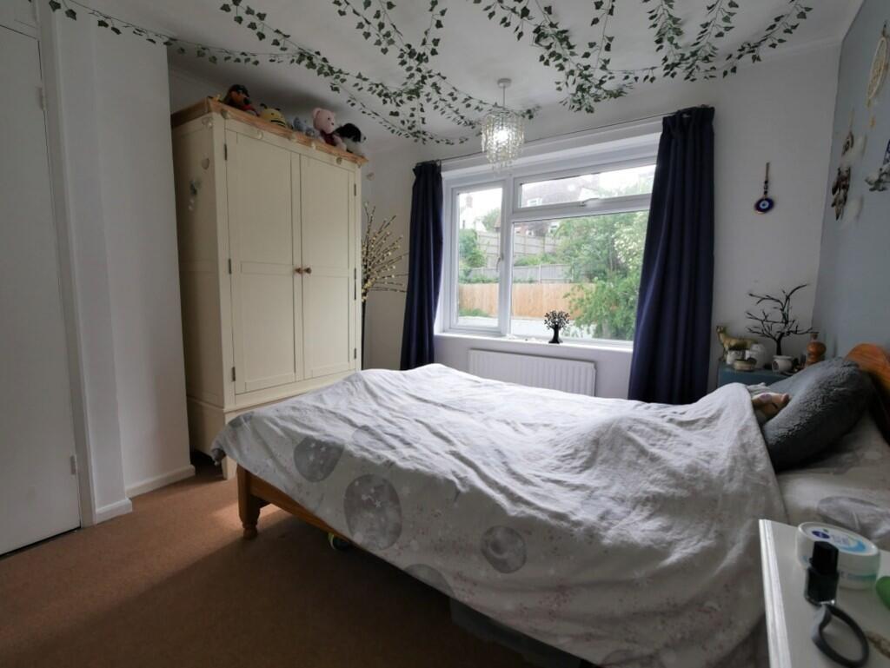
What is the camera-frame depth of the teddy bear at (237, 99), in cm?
197.8
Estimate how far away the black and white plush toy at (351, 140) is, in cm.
259.8
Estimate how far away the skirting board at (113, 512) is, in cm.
163.4
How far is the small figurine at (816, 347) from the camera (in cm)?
167.3
